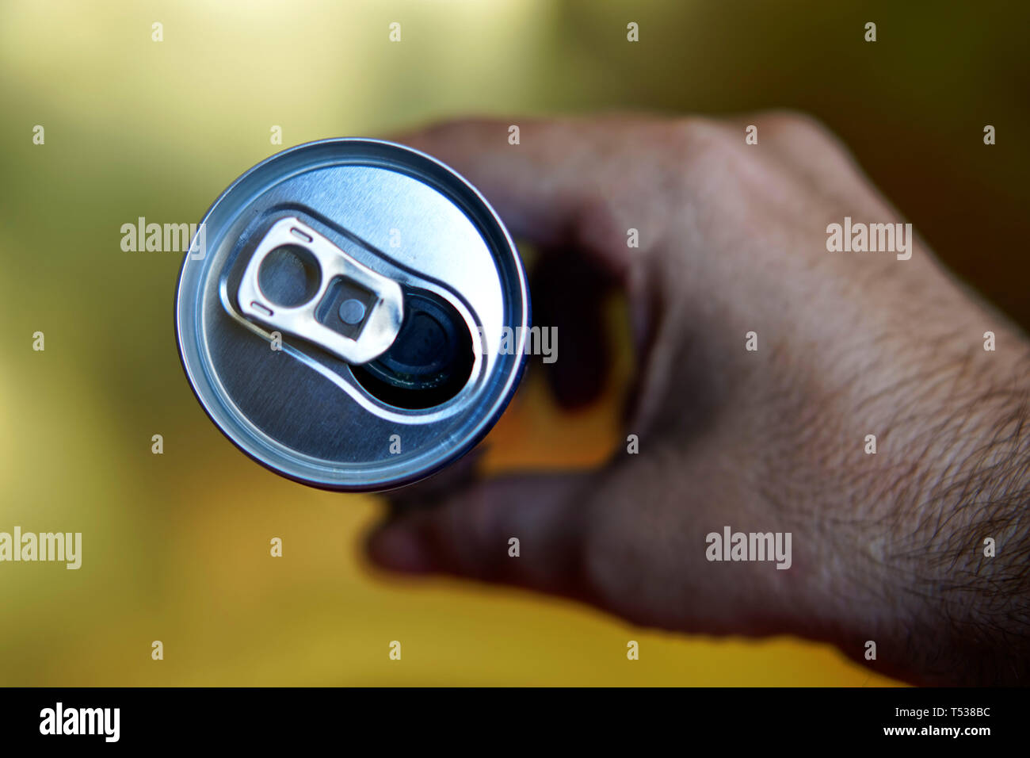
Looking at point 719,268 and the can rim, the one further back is point 719,268.
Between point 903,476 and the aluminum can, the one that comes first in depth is the aluminum can.
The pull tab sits 137 millimetres from the camera.
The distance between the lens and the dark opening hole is 144 millimetres.
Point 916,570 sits 174 millimetres from the camera.
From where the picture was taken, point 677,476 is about 196 millimetres away.
